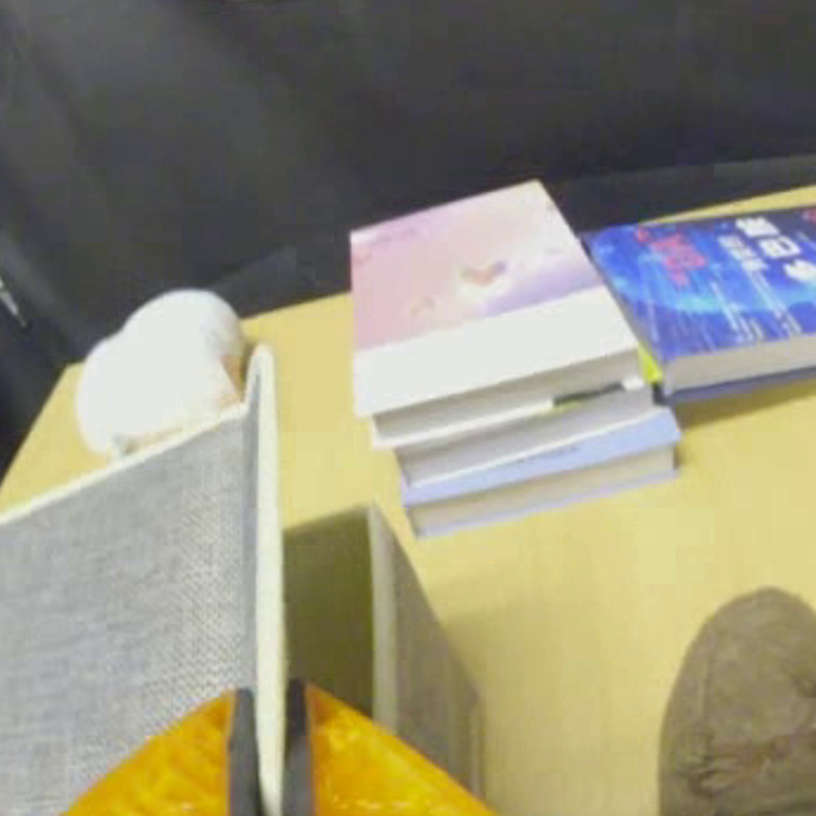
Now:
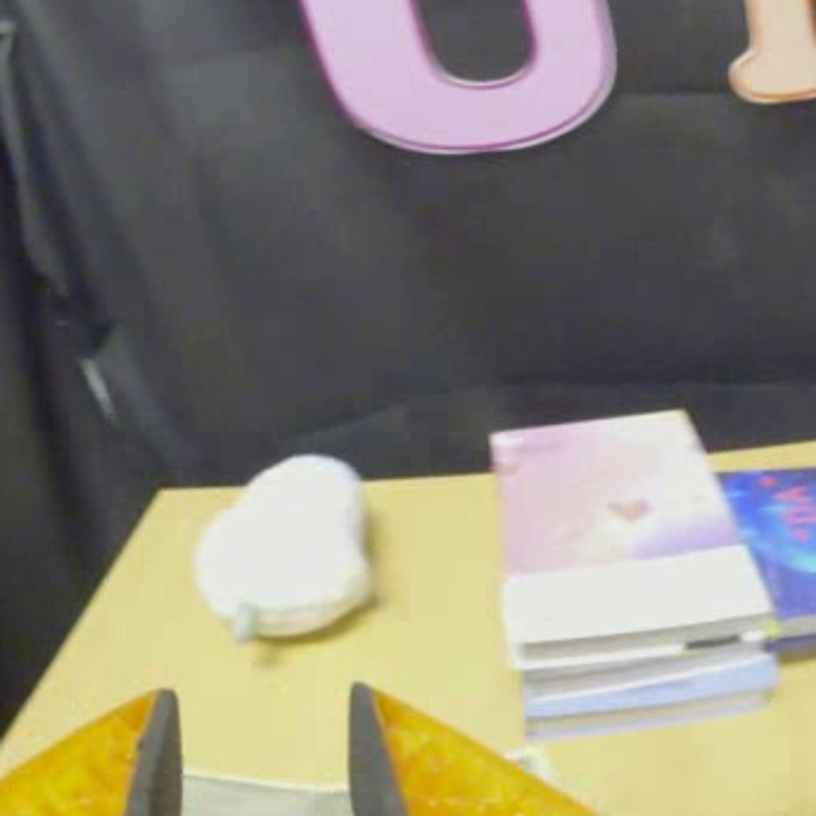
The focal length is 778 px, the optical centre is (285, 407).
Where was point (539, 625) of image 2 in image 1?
[389, 393]
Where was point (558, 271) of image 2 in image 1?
[406, 89]
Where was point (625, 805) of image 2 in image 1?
[521, 605]
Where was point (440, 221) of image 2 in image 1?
[281, 62]
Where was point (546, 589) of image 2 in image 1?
[396, 358]
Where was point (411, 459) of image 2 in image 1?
[302, 293]
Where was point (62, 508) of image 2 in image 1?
out of view
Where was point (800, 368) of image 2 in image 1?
[685, 154]
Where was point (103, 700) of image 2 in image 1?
[17, 568]
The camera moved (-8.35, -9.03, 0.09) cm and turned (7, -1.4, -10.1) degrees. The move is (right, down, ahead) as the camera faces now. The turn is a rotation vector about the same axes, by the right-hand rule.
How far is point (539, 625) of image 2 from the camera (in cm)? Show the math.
Match in image 1: (389, 393)
Lens distortion: too large to triangulate
Depth by eye ≈ 41.4 cm
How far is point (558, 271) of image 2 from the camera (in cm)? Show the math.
Match in image 1: (406, 89)
Lens distortion: too large to triangulate
Depth by eye ≈ 74.8 cm
